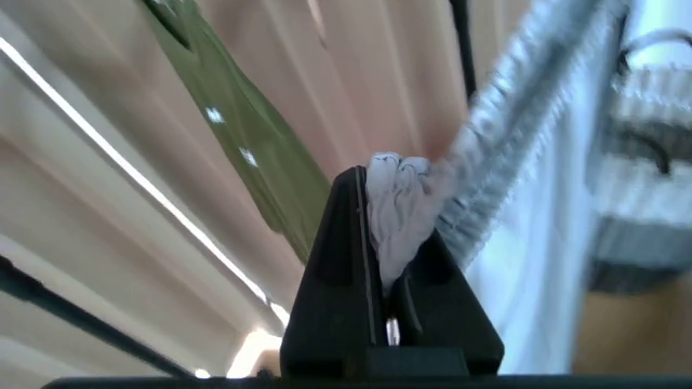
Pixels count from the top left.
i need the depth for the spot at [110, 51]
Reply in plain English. It's roughly 57.2 centimeters from the lens.
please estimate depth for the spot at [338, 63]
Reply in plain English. It's 76.2 centimeters away.
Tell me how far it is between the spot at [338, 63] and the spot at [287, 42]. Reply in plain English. About 12.6 centimeters.
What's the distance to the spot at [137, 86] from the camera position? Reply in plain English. Approximately 61.4 centimeters.
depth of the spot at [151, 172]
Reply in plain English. Looks like 64.9 centimeters.
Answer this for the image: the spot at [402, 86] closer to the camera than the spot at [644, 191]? No.
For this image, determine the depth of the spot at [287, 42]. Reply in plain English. The depth is 68.7 centimeters.
